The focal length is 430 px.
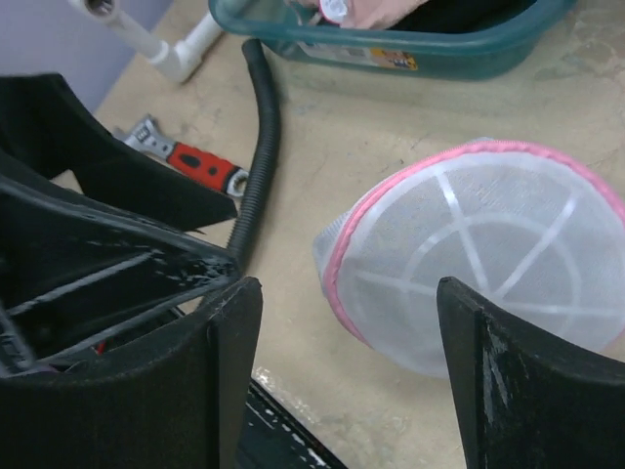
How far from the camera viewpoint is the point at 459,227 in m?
0.193

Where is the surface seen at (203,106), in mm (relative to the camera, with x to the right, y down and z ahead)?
(-132, -157, 538)

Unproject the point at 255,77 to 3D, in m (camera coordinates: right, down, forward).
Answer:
(-0.061, -0.172, 0.476)

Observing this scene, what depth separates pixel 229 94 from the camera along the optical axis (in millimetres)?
525

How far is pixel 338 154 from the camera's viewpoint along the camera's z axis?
1.397 ft

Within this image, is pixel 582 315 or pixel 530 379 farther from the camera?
pixel 582 315

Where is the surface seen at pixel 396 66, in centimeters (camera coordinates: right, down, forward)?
(8.0, -15.7, 39.4)

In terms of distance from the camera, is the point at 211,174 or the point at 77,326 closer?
the point at 77,326

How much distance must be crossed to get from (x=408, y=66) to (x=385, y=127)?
0.193ft

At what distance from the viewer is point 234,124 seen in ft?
1.656

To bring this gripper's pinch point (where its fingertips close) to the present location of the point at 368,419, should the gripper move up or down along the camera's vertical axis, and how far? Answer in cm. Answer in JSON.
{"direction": "down", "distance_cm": 13.1}

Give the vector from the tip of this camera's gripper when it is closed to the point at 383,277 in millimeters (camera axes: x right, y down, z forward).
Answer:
(23, 4, 63)

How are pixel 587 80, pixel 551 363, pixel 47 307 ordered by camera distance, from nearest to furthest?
pixel 551 363, pixel 47 307, pixel 587 80

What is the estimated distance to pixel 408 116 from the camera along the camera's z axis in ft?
1.320

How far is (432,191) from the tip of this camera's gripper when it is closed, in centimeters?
7.0

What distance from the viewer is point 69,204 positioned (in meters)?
0.154

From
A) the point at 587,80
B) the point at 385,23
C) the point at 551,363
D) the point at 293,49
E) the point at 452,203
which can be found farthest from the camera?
the point at 293,49

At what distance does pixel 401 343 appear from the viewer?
232 millimetres

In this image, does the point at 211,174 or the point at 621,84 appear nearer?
the point at 621,84

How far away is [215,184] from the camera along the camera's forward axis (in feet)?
1.543

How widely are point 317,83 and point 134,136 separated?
251 mm

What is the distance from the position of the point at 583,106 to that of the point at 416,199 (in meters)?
0.240

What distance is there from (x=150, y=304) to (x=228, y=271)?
33mm

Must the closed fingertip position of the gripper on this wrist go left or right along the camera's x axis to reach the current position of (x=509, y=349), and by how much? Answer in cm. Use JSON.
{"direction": "right", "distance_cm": 2.6}

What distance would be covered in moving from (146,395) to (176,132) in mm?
520

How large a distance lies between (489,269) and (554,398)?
143mm

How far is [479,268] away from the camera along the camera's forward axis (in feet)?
0.646
